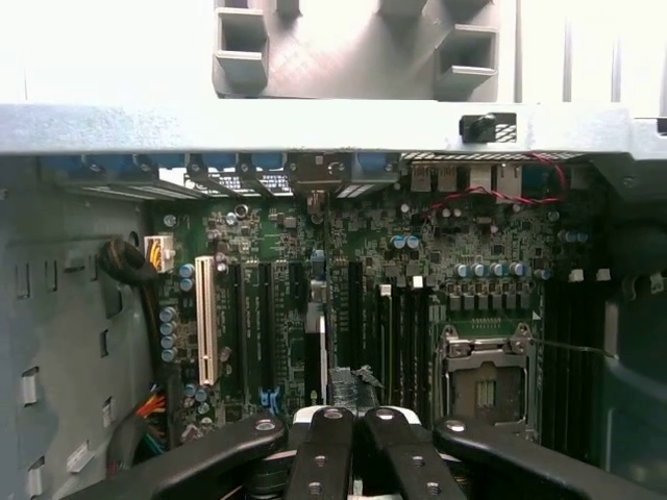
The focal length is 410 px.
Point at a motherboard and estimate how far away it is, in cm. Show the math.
Position in the image: (409, 283)
Edges: (161, 304), (543, 297)
Size in pixels = √((543 − 161)² + (304 − 297)²) = 382 px
Real size ≈ 27.2 cm
Distance = focal length × real size / size in pixels = 410 × 27.2 / 382 = 29.2 cm
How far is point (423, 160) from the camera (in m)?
0.256
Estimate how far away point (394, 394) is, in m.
0.291
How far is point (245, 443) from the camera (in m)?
0.091
